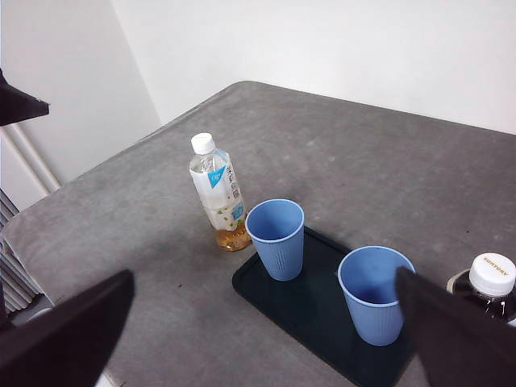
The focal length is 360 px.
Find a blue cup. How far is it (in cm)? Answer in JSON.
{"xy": [366, 273], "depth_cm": 46.1}
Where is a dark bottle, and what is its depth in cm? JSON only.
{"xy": [486, 285], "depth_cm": 27.9}
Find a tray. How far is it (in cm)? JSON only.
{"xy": [307, 305], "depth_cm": 51.1}
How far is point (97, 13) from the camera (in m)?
1.25
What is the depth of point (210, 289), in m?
0.57
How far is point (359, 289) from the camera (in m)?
0.47
